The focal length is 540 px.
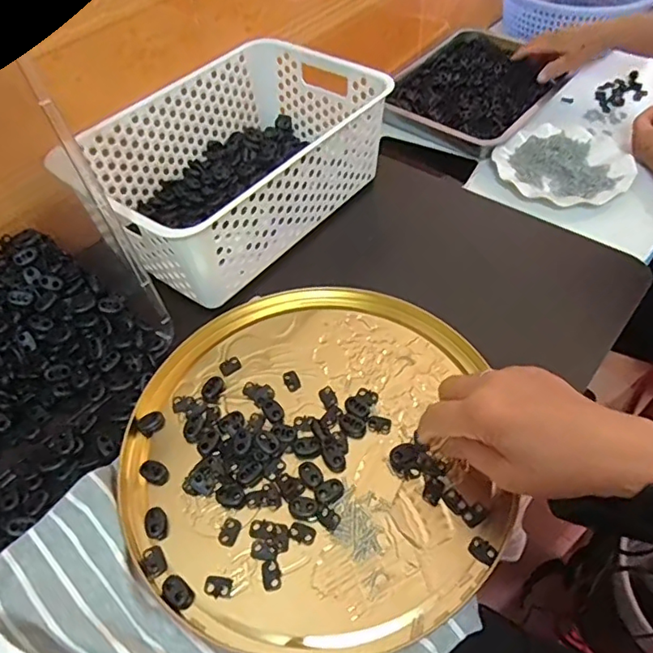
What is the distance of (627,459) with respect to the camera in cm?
29.8

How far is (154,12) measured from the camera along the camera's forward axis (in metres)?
0.552

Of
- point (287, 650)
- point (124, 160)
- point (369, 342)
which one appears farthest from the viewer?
point (124, 160)

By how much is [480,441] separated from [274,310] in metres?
0.240

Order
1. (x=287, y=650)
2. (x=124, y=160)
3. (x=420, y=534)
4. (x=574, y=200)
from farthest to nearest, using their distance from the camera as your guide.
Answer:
(x=574, y=200)
(x=124, y=160)
(x=420, y=534)
(x=287, y=650)

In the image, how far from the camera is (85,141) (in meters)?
0.540

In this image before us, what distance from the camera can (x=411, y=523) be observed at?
381 mm

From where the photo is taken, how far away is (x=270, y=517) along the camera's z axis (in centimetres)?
38.9

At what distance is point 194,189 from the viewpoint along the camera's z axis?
610 millimetres

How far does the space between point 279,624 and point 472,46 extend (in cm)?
101.0

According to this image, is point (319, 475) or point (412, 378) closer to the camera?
point (319, 475)

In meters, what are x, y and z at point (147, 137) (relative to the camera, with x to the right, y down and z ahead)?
(-0.193, -0.205, 0.587)

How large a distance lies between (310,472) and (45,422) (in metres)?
0.227

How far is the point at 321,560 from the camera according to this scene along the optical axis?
37.1 cm

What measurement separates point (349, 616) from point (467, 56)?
960mm

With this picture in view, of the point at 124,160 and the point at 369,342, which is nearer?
the point at 369,342

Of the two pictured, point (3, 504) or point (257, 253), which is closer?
point (3, 504)

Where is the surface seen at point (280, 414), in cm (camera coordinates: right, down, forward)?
(-3.7, 7.1, 44.1)

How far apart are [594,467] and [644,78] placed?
2.957ft

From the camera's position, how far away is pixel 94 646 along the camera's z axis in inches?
13.50

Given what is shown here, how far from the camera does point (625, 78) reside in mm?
974

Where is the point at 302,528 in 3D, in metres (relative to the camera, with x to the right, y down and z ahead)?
(-0.017, 0.143, 0.383)

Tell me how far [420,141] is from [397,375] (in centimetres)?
51.6
